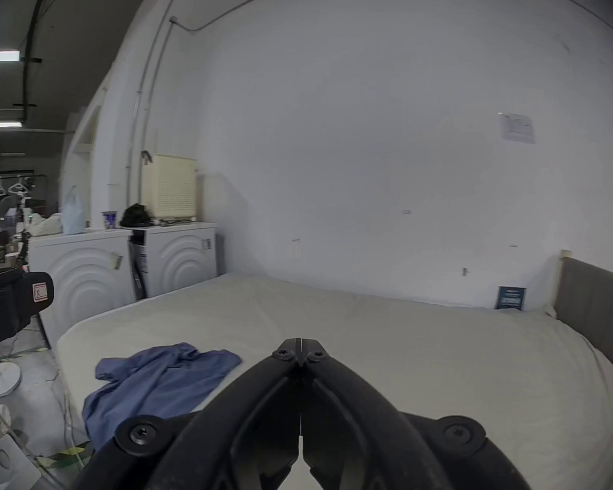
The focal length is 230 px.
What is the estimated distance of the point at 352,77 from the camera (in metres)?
1.118

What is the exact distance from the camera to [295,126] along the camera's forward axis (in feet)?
4.336

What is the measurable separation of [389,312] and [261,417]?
0.985 meters

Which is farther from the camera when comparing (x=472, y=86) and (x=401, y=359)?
(x=472, y=86)

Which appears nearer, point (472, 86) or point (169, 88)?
point (472, 86)

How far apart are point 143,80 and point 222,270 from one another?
2.012 meters

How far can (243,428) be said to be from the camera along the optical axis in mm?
50

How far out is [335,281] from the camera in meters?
1.320

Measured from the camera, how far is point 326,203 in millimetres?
1298

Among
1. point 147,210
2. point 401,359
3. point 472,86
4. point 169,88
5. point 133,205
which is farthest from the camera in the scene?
point 169,88

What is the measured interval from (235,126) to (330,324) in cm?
152.5

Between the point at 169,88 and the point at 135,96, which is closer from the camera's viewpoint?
the point at 135,96

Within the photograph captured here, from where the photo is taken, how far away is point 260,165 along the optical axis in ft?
4.814

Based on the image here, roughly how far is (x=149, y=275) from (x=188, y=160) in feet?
2.977

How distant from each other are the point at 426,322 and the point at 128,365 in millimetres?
1051

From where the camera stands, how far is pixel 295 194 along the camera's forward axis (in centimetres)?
138.0

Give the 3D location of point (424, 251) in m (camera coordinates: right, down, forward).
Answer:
(0.615, 0.035, 1.086)

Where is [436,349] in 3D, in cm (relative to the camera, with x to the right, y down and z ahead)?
(43.3, 34.5, 62.5)

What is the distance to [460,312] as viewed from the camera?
0.894m

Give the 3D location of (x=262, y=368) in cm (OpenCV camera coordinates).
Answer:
(-1.8, 5.0, 8.3)

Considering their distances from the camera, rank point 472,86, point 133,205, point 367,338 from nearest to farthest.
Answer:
point 367,338 → point 472,86 → point 133,205

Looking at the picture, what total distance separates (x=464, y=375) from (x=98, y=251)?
151.5 cm

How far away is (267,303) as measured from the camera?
100.8 centimetres
